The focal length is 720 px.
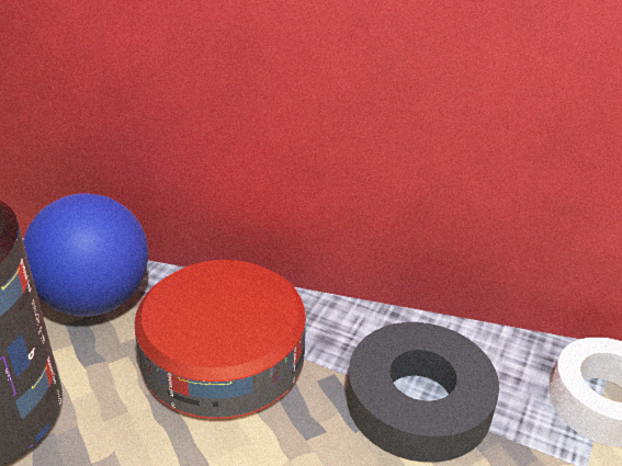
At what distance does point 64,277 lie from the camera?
0.360 m

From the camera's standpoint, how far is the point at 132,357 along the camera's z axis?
379 millimetres

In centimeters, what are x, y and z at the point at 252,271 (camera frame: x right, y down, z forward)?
(-3.1, 2.0, 38.2)

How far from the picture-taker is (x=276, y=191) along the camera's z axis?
0.388 m

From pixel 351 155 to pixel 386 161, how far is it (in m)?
0.018

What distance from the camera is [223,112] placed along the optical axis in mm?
366

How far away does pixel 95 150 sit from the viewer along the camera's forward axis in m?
0.401

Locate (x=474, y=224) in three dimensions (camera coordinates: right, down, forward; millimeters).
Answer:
(83, -4, 371)

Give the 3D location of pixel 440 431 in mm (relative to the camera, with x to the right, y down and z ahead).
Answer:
(57, 88, 324)

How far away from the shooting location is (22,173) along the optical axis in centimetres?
42.4

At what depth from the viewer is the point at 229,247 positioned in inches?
16.52

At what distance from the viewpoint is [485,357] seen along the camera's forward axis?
1.181 ft

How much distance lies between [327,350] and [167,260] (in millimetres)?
118

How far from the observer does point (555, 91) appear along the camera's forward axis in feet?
1.050
